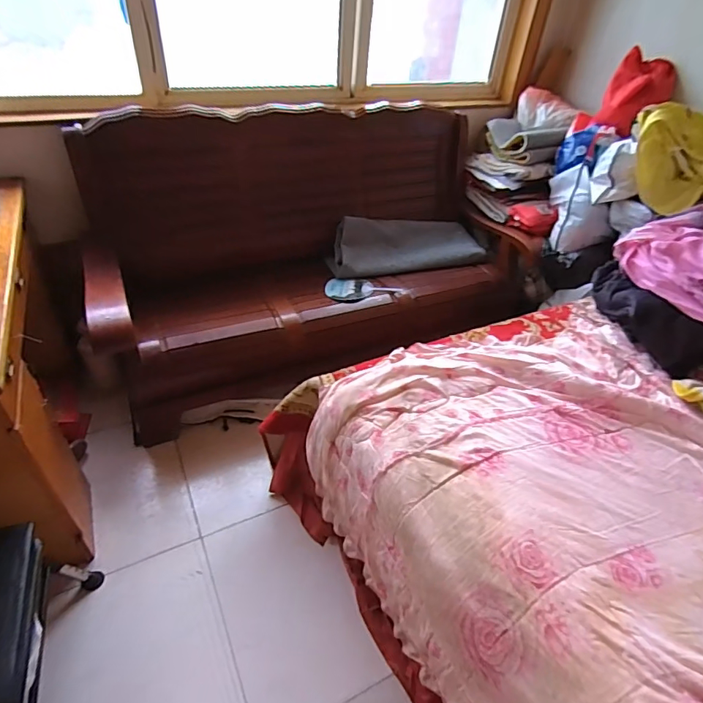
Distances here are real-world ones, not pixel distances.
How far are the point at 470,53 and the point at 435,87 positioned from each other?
70.0cm

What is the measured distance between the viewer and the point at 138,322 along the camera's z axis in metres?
1.507

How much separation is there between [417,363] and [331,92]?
1.212 metres

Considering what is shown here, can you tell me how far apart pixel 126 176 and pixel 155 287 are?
342 mm

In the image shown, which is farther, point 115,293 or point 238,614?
point 115,293

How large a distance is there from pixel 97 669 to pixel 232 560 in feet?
1.250

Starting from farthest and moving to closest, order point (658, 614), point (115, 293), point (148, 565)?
point (115, 293), point (148, 565), point (658, 614)

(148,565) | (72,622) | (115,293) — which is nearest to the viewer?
(72,622)

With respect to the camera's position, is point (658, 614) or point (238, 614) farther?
point (238, 614)

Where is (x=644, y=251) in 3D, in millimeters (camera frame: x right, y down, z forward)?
(909, -311, 1411)

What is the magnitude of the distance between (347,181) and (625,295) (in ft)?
3.587

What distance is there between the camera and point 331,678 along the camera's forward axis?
112.8cm

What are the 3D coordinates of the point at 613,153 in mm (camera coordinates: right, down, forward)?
(898, -677, 1565)

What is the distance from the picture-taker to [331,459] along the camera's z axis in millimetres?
1186

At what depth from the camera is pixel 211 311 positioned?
1624 mm

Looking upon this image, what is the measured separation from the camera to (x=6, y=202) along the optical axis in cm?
135.0

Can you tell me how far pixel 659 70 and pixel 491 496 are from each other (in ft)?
5.493

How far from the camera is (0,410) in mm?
923

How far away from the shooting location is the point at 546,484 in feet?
3.453

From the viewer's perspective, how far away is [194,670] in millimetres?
1131

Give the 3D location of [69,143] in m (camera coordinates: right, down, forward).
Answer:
(-0.864, -0.638, 1.425)

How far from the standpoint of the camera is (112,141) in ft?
4.600

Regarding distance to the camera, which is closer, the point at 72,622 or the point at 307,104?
the point at 72,622
